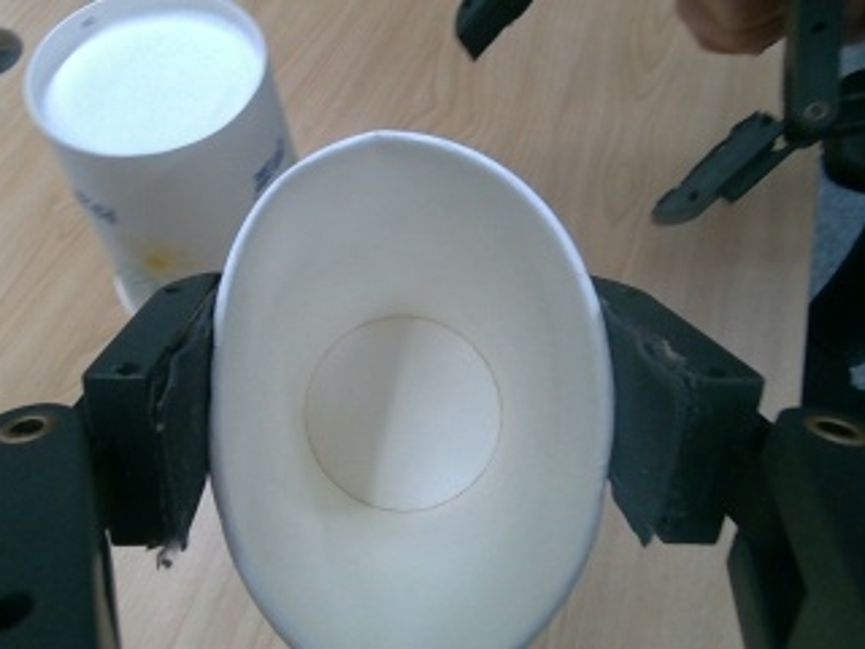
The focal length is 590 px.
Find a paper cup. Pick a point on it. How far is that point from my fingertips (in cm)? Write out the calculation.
Where the fingertips would meet: pixel (411, 335), depth ≈ 11.2 cm
Paper cup: pixel (150, 87), depth ≈ 13.1 cm
Forward = object depth - fingertip depth = 13.1 - 11.2 = 1.9 cm
Right of the fingertips ≈ -5.7 cm
Down from the fingertips ≈ -5.5 cm
Total distance = sqrt(forward^2 + right^2 + down^2) = sqrt(1.9^2 + (-5.7)^2 + (-5.5)^2) = 8.1 cm
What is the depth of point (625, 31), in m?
0.39
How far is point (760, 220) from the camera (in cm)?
32.5
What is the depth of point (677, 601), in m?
0.24
